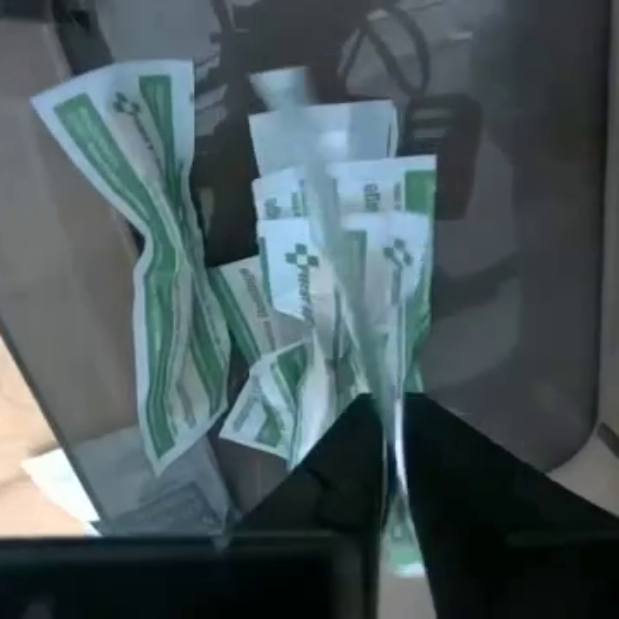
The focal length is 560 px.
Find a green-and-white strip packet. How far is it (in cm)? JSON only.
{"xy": [116, 114], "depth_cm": 10.9}
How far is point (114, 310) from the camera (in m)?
0.144
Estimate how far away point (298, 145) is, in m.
0.112
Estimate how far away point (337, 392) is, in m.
0.115
